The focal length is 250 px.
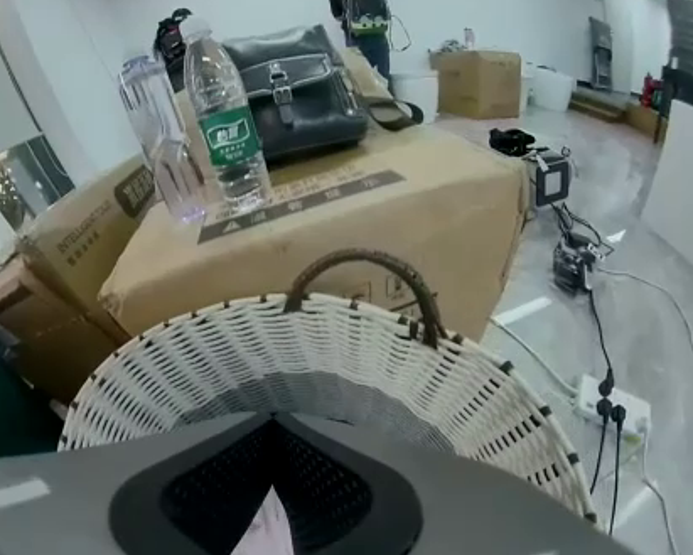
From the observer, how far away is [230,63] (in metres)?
0.201

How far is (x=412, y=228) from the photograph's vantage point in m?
0.270

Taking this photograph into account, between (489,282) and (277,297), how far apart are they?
304 millimetres

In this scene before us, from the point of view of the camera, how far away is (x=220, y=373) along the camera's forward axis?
10.38 inches

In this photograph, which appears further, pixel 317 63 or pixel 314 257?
pixel 317 63

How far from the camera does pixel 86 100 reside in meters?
0.871

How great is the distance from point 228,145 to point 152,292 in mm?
179

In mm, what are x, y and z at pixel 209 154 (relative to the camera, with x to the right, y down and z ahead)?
(-147, -143, 243)

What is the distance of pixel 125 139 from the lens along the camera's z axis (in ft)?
4.204

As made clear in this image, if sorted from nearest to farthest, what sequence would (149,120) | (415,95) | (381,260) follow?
(381,260) → (149,120) → (415,95)

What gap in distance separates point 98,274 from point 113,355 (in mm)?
316

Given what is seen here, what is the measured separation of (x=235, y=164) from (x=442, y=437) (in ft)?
1.189

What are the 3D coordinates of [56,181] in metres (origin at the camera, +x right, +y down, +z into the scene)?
(-1.696, -0.641, 0.850)

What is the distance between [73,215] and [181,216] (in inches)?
12.63

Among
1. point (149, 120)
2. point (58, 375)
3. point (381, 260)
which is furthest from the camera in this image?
point (58, 375)

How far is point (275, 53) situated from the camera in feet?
1.159

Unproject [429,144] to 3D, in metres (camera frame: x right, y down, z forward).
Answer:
(0.128, -0.194, 0.361)

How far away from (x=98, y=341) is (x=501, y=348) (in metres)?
0.897

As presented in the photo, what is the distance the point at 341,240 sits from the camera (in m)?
0.252

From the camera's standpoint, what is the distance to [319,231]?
0.242 metres

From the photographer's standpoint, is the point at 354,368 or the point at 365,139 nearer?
the point at 354,368

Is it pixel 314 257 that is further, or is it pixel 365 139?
pixel 365 139

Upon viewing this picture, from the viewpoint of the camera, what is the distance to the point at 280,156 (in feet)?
1.231
